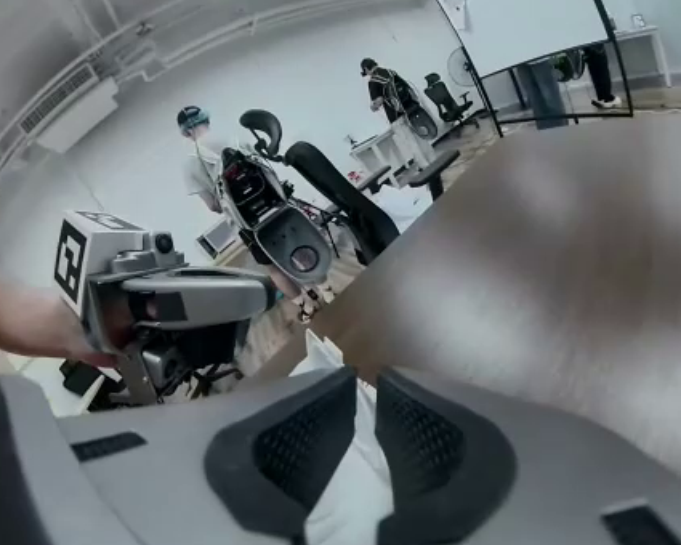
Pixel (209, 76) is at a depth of 2314 mm.
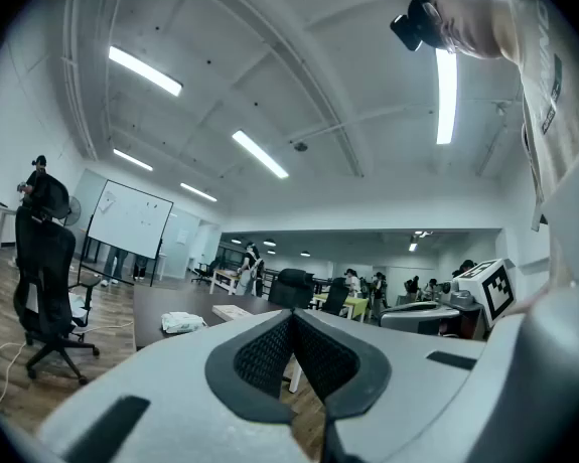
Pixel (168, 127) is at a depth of 2772 mm.
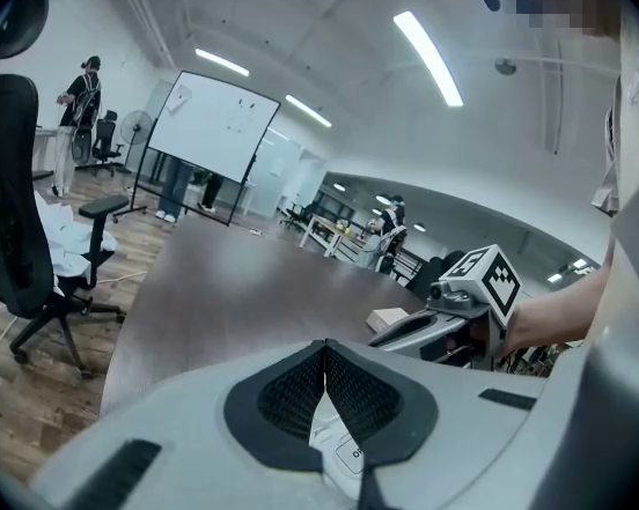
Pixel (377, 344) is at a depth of 180 mm.
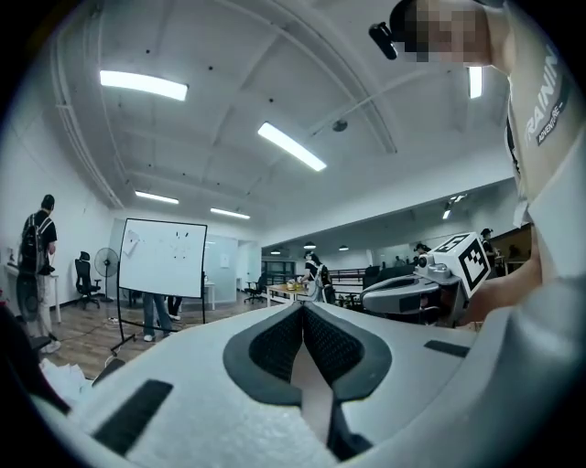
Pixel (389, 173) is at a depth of 2415 mm.
